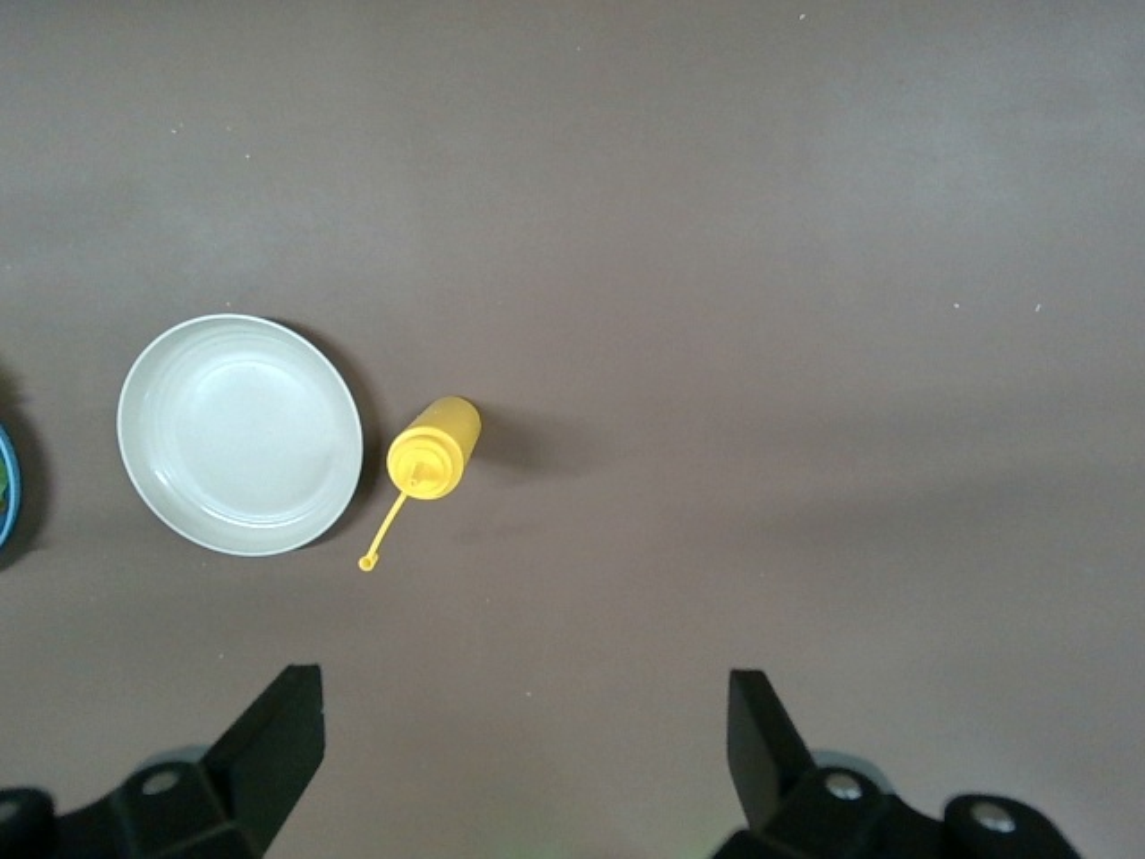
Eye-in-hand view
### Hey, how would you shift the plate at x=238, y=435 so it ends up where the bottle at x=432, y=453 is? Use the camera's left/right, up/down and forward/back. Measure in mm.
Right by 192 mm, then down by 10 mm, then back by 149 mm.

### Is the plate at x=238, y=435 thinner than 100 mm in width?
No.

